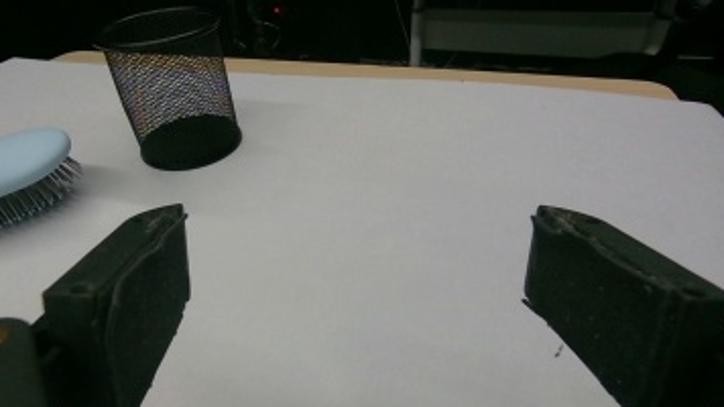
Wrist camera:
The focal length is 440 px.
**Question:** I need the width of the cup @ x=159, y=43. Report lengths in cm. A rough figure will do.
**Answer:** around 8 cm

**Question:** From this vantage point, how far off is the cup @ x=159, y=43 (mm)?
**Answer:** around 279 mm

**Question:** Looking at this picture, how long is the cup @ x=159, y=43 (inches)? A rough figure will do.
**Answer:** around 5 in

